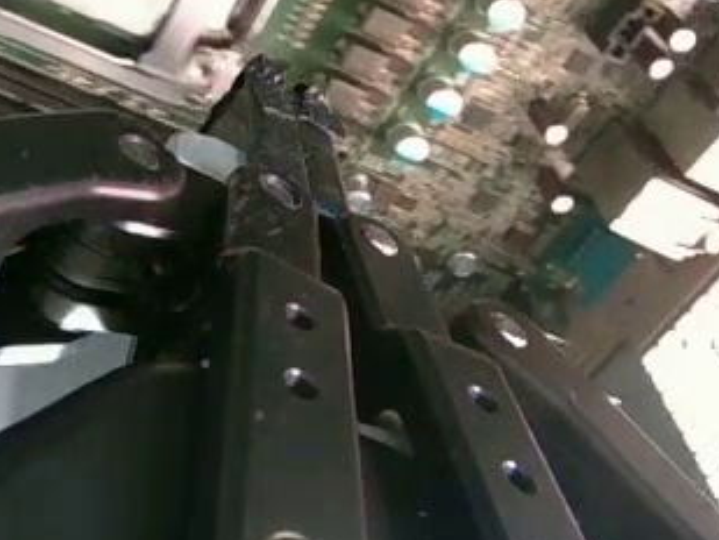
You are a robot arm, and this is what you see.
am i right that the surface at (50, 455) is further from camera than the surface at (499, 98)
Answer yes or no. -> No.
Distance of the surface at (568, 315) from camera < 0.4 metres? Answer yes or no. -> Yes.
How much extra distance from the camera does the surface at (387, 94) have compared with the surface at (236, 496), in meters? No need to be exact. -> 0.17 metres.
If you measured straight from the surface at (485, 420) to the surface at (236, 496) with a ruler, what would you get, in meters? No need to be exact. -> 0.03 metres.
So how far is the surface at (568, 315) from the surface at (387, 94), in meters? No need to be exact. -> 0.09 metres.
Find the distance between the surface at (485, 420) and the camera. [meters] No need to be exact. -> 0.09 metres.
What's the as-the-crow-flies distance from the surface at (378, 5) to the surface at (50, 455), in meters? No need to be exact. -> 0.17 metres.
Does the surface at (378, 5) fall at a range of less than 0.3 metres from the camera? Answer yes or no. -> Yes.
